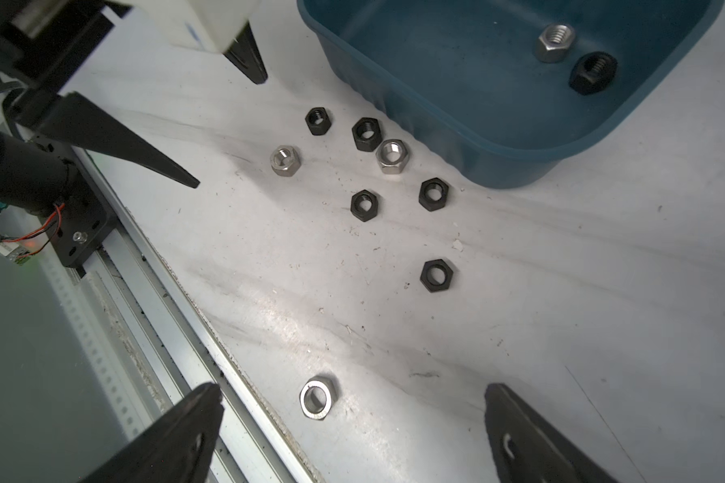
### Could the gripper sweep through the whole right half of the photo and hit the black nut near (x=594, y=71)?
yes

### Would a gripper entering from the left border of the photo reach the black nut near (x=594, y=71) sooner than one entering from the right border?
no

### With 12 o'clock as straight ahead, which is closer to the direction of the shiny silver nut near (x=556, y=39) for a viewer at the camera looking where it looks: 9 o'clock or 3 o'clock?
3 o'clock

